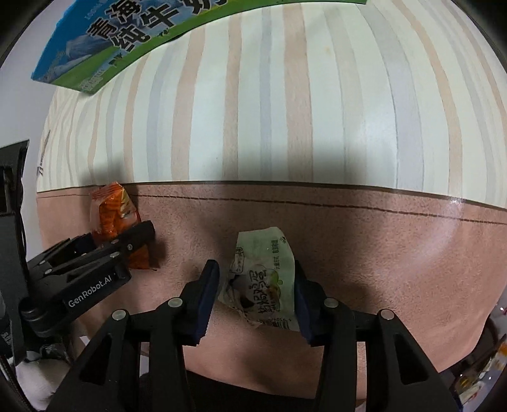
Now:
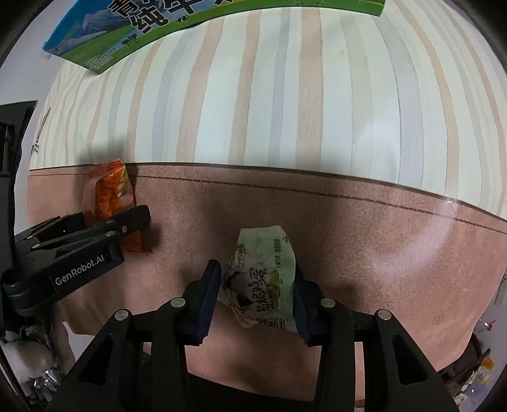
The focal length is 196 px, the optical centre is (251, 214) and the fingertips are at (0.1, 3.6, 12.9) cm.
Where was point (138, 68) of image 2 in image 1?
[127, 86]
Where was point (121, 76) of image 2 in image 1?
[113, 95]
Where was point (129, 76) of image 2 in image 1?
[120, 94]
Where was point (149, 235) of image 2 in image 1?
[156, 249]
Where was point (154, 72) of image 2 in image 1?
[142, 89]
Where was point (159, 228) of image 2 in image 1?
[164, 243]
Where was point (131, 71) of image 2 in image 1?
[121, 90]
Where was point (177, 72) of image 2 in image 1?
[165, 86]
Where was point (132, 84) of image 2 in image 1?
[124, 103]
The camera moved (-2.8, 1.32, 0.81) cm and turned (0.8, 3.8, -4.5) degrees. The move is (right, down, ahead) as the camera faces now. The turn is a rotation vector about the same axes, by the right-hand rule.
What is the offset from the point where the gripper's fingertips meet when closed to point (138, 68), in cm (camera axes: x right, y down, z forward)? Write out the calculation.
Match in image 1: (127, 86)
Lens distortion: too large to triangulate
Depth by eye ≈ 13.0 cm
Right of the camera ≈ -11.4 cm
Down from the camera ≈ -14.6 cm
From the fingertips = (right, down, depth) - fingertips = (-11.4, -14.6, 13.0) - (0.1, 3.6, 12.9) = (-11.5, -18.2, 0.1) cm
Between the fingers? no
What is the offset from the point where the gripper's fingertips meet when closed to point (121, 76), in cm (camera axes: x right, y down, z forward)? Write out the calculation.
Match in image 1: (113, 95)
Lens distortion: too large to triangulate
Depth by eye ≈ 13.6 cm
Right of the camera ≈ -14.1 cm
Down from the camera ≈ -15.0 cm
From the fingertips = (right, down, depth) - fingertips = (-14.1, -15.0, 13.6) - (0.1, 3.6, 12.9) = (-14.2, -18.6, 0.7) cm
Between the fingers? no
